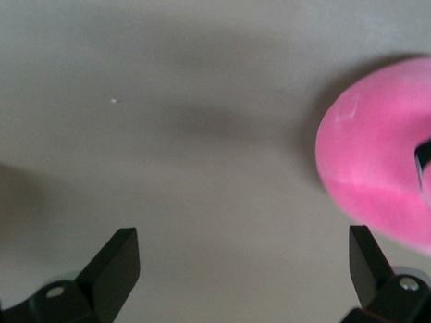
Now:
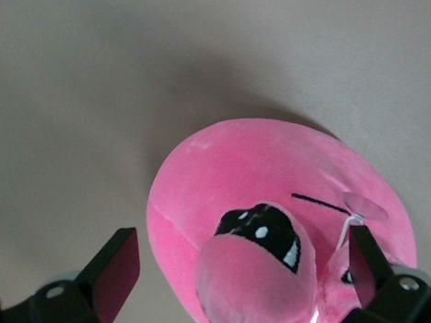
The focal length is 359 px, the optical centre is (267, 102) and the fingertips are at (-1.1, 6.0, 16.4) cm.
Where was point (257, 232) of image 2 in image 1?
out of view
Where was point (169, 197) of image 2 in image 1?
[349, 166]
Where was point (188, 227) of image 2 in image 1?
[381, 177]
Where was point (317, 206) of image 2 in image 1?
out of view
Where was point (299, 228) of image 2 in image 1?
out of view
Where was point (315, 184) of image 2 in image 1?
out of view
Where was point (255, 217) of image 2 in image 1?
out of view
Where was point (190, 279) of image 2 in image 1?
[407, 213]
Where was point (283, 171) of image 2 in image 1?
out of view
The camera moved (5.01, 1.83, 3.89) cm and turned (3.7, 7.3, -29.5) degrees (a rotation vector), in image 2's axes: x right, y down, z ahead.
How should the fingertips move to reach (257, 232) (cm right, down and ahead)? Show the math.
Match in image 1: out of view, so can't triangulate
Estimated depth ≈ 16.5 cm
Right of the camera = (x − centre x) × depth / focal length = (257 − 267) × 16.5 / 359 = -0.5 cm
Down from the camera = (y − centre y) × depth / focal length = (232 − 102) × 16.5 / 359 = 6.0 cm
Offset = (right, down, depth) − fingertips = (-0.5, 6.0, 16.5) − (-1.1, 6.0, 16.4) = (0.6, 0.0, 0.1) cm
Between the fingers? yes
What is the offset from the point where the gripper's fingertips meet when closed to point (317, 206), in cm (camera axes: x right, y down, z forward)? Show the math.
Match in image 1: out of view, so can't triangulate
Estimated depth ≈ 20.8 cm
Right of the camera = (x − centre x) × depth / focal length = (317 − 267) × 20.8 / 359 = 2.9 cm
Down from the camera = (y − centre y) × depth / focal length = (206 − 102) × 20.8 / 359 = 6.0 cm
Offset = (right, down, depth) − fingertips = (2.9, 6.0, 20.8) − (-1.1, 6.0, 16.4) = (4.0, 0.0, 4.4) cm
Between the fingers? no
